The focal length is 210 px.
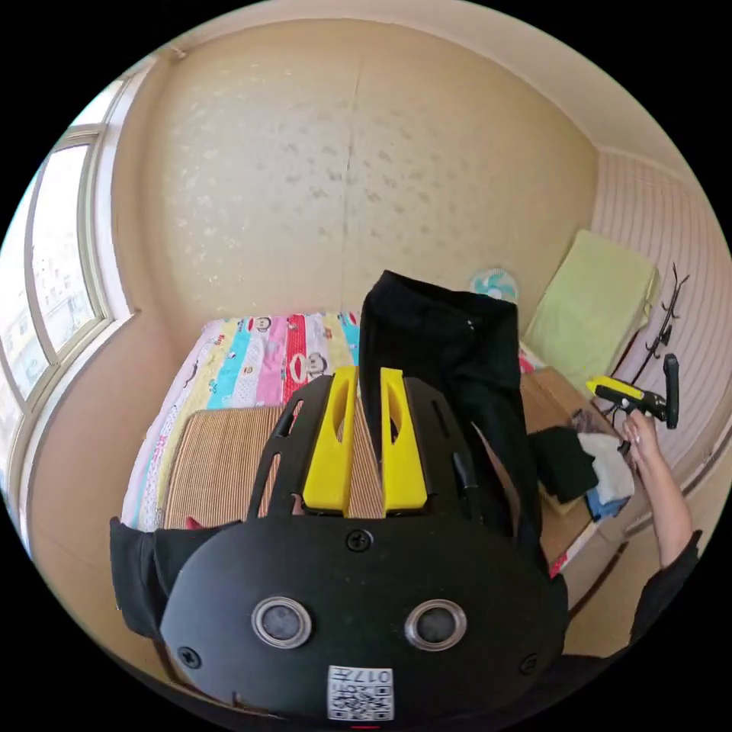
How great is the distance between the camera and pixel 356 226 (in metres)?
1.20

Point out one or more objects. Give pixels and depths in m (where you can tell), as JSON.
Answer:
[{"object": "colourful sheet", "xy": [258, 359], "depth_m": 1.020}, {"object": "striped woven mat", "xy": [221, 457], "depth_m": 0.591}, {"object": "black pants", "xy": [449, 367]}]

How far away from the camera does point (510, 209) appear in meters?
1.21

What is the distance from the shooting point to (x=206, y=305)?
4.097 ft

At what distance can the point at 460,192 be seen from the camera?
1124mm

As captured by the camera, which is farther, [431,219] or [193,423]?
[431,219]

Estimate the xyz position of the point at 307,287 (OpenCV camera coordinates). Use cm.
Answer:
(-42.8, -59.3, 138.4)

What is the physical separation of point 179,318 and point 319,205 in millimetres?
1312

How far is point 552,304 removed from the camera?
166.8 cm

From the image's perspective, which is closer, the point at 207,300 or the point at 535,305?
the point at 207,300

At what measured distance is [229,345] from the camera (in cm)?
109.6

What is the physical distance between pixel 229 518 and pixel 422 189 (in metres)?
1.92

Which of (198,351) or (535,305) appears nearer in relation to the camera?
(198,351)

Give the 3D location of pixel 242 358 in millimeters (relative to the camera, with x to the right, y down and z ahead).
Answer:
(-663, -77, 1010)

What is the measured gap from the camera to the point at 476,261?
1480 mm

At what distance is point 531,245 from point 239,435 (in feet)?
8.23

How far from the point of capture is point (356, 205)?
43.84 inches

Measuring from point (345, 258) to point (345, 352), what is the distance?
689mm
